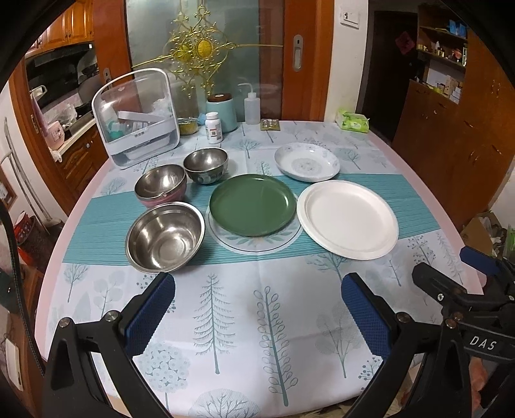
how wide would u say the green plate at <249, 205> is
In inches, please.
Around 6.9in
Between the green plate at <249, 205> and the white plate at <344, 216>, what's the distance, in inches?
Around 8.0in
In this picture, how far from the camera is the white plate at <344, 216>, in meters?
Around 0.392m
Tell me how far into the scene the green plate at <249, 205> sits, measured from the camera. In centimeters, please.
Around 41.2cm
